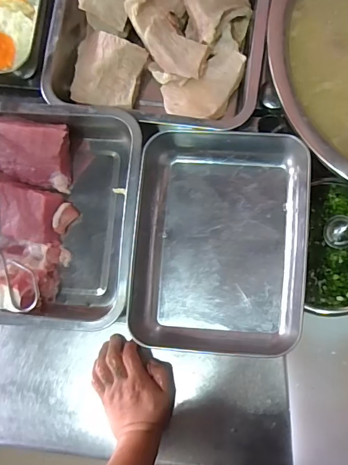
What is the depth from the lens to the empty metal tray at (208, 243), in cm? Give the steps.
Edges: (218, 131), (218, 354)
True size across the view ≈ 26.5 cm
Size in pixels = 354 - 131 = 223 px
Focal length ≈ 400 px
Depth = focal length · true size / size in pixels = 400 · 26.5 / 223 = 47.5 cm
